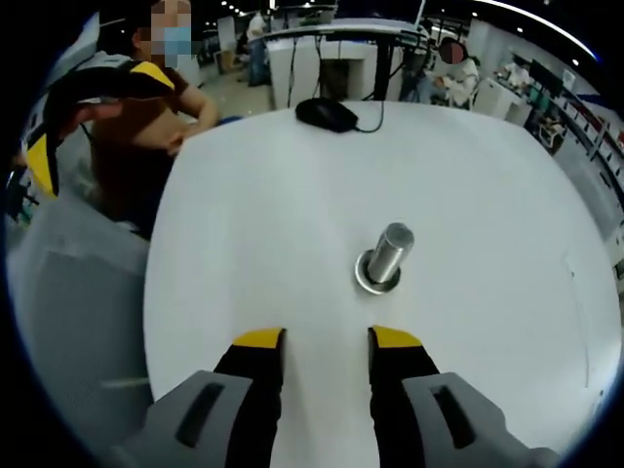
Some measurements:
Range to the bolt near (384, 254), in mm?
120 mm
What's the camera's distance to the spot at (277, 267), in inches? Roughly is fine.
7 in
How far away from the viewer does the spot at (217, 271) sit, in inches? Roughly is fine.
7 in
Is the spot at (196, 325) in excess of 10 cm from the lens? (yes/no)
yes
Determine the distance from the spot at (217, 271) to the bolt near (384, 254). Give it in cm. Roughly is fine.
14 cm
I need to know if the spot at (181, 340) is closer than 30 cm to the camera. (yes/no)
yes
